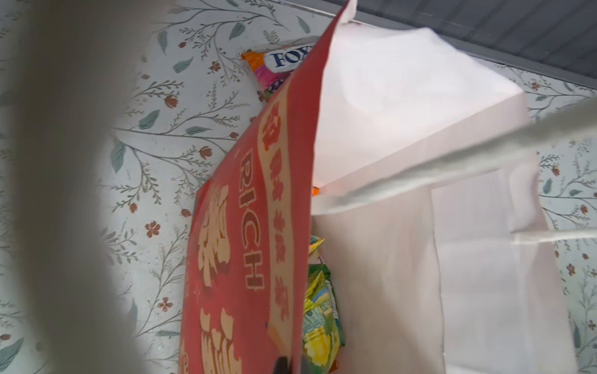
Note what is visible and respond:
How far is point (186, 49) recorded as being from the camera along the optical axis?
15.45 inches

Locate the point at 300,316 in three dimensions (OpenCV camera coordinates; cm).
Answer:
(0.0, 3.3, 7.8)

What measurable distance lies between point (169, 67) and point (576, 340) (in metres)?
0.674

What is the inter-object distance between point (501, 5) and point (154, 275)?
2.022 feet

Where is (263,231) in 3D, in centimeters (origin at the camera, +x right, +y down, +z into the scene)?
(-1.2, 1.5, 10.4)

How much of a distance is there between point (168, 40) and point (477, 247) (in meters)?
0.407

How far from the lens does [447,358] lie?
0.200m

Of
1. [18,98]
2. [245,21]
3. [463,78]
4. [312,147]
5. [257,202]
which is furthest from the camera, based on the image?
[245,21]

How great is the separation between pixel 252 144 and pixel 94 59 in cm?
35.4

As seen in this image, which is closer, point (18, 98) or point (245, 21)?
point (18, 98)

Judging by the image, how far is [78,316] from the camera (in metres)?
0.289

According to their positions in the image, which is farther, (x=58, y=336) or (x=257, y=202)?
(x=58, y=336)

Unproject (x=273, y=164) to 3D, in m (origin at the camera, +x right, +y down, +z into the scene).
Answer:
(-0.009, -0.007, 0.103)

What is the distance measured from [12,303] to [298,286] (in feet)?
1.162

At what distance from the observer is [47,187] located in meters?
0.311

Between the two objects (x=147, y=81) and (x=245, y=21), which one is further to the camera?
(x=245, y=21)

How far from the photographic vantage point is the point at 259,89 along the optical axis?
15.92 inches

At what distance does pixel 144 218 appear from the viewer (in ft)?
1.076

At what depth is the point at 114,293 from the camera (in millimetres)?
302

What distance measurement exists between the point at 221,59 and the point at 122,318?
0.316 metres

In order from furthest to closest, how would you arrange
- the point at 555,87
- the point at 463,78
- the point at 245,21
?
the point at 555,87 → the point at 245,21 → the point at 463,78

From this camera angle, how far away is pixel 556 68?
22.46 inches

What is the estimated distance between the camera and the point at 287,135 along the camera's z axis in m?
0.097
